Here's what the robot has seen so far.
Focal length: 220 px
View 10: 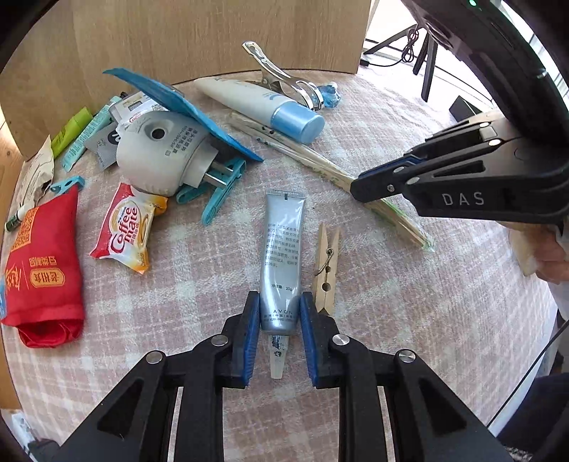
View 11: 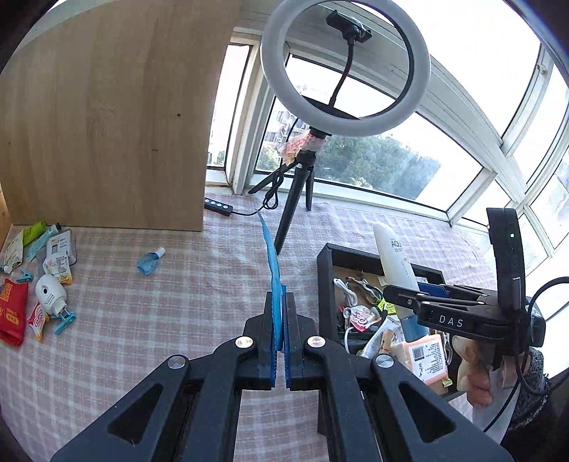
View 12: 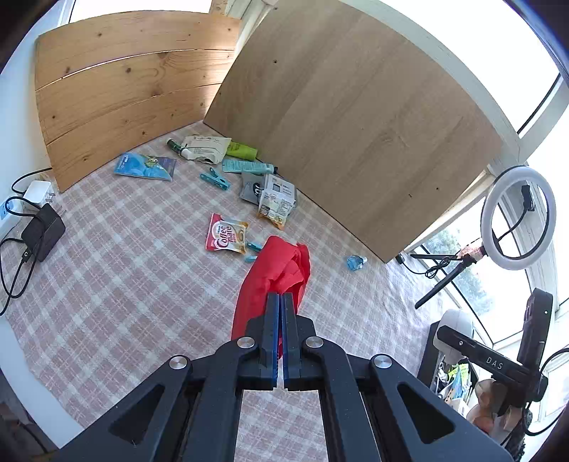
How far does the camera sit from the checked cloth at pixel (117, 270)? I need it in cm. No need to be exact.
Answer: Somewhere near 22 cm.
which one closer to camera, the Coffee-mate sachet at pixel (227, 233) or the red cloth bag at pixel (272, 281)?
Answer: The red cloth bag is closer to the camera.
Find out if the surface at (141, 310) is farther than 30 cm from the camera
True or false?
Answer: False.
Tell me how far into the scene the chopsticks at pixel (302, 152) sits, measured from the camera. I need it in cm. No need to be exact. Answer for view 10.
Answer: It's about 16 cm away.
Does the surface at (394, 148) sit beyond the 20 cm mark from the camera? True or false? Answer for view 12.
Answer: True.
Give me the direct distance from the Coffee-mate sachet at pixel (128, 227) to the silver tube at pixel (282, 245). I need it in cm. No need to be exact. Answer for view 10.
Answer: My estimate is 11 cm.
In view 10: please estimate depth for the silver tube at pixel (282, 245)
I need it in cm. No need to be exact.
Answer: Approximately 13 cm.
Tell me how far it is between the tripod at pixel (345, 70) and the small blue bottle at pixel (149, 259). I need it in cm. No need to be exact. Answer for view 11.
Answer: About 41 cm.
